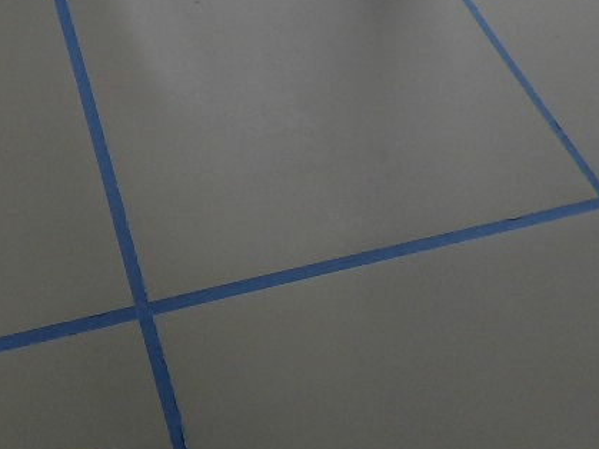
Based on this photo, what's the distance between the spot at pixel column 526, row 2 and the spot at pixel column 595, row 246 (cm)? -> About 29.3cm, straight-line.
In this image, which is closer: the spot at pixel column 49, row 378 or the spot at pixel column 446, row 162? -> the spot at pixel column 49, row 378
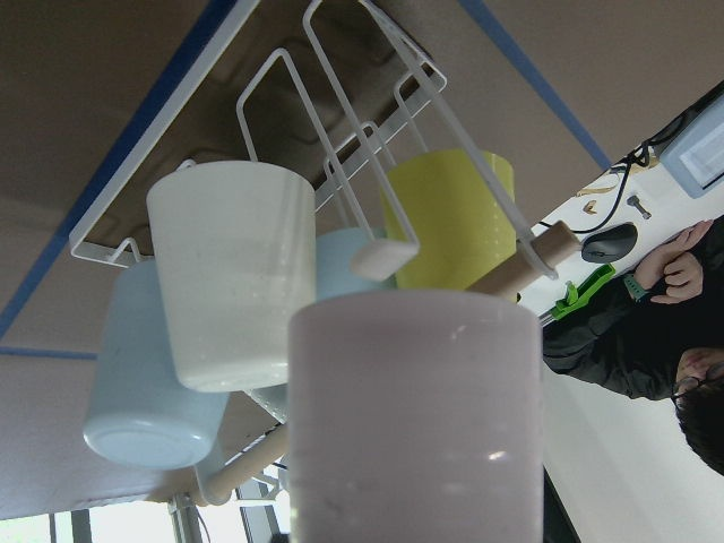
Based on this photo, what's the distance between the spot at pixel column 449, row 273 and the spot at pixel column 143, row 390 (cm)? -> About 14.6cm, straight-line.
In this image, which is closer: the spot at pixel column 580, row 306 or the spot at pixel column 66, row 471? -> the spot at pixel column 66, row 471
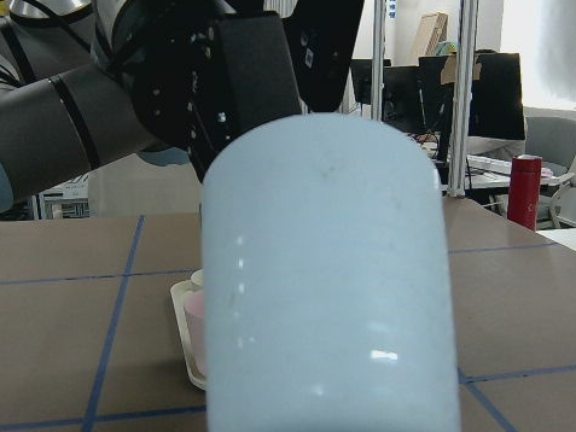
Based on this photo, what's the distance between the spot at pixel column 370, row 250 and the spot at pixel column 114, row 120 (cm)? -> About 30.0cm, straight-line.
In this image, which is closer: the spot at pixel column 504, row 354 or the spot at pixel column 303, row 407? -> the spot at pixel column 303, row 407
